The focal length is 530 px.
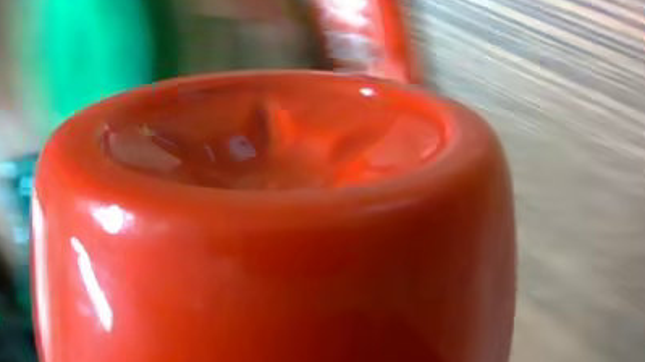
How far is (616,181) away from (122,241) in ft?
0.48

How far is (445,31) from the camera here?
0.18m

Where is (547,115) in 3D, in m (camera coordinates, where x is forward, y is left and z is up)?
(0.162, -0.066, 0.019)

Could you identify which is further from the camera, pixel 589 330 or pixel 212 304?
pixel 589 330

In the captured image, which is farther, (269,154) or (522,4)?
(522,4)

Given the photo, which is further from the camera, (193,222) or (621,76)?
(621,76)

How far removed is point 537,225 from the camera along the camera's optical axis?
6.63 inches

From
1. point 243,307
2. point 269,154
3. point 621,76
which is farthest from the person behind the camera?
point 621,76

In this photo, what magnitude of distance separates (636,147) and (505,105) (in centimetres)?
3.7

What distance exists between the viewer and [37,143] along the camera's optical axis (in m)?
0.37

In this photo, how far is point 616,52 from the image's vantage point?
0.15 meters

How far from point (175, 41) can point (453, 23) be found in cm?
8.9

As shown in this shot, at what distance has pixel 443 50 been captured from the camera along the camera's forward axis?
0.584ft

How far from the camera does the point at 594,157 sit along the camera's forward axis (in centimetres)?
15.6

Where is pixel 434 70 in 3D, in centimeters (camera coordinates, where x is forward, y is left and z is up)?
(18.1, -3.7, 3.7)

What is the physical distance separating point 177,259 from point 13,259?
47.5 centimetres

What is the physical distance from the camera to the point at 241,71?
16.8cm

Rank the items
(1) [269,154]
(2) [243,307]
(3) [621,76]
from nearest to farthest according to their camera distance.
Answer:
(2) [243,307]
(1) [269,154]
(3) [621,76]

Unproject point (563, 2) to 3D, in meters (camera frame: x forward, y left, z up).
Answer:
(0.155, -0.068, 0.050)

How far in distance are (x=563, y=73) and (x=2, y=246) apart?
47.4 cm

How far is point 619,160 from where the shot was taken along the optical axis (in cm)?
15.3

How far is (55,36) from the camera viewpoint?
0.17m

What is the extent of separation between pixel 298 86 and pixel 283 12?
4.53 inches
